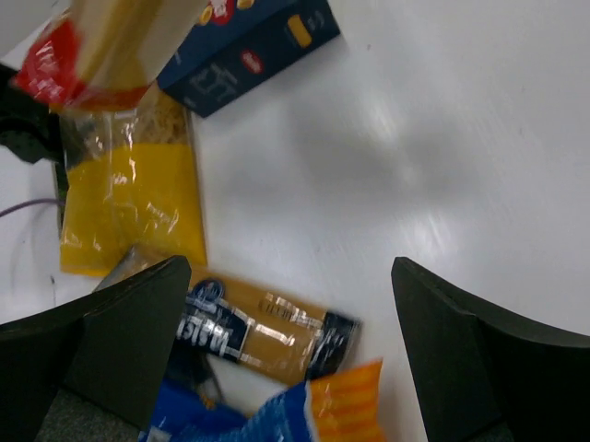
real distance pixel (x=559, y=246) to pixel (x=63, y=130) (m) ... 0.537
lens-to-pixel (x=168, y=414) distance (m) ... 0.305
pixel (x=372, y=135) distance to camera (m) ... 0.361
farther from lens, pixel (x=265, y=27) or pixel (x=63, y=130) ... pixel (x=63, y=130)
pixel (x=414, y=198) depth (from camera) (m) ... 0.334
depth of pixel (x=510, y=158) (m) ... 0.310
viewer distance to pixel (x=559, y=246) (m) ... 0.284
